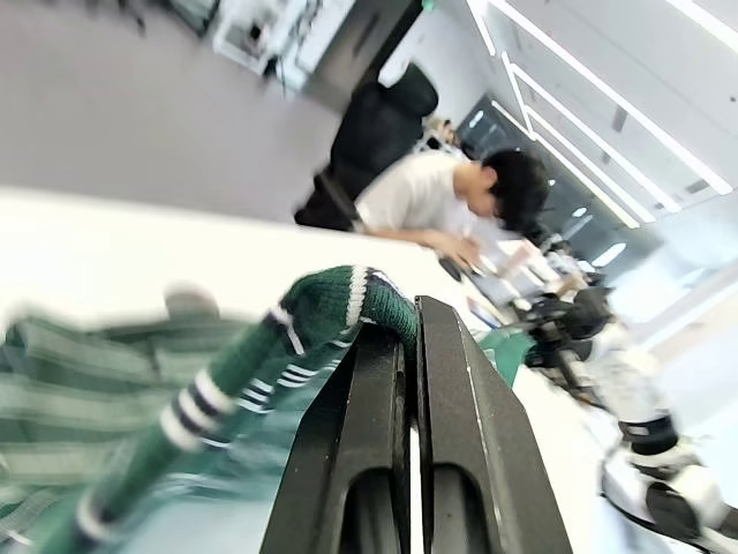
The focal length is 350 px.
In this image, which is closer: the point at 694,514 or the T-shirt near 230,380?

T-shirt near 230,380

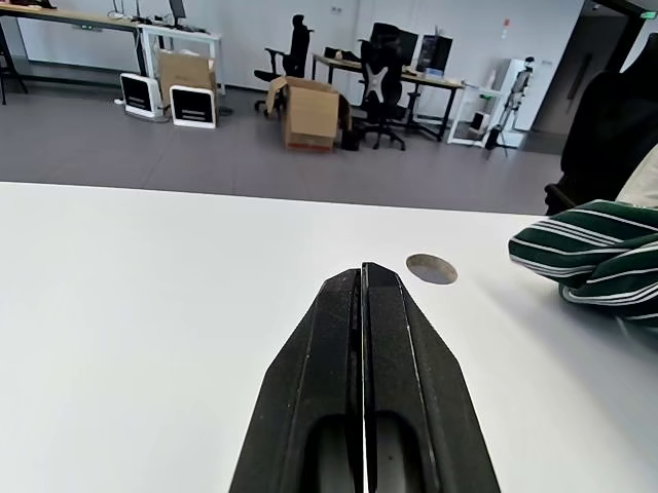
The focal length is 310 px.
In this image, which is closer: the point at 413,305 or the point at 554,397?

point at 413,305

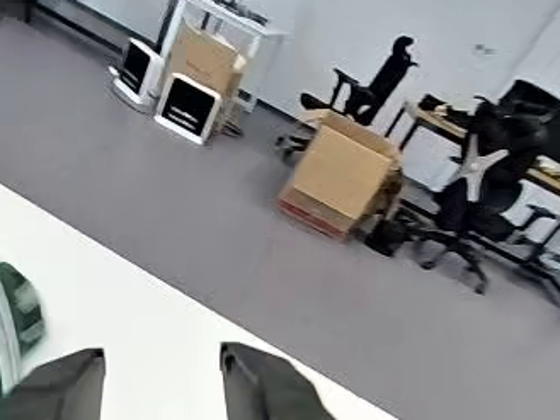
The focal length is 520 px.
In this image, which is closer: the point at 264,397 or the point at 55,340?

point at 264,397

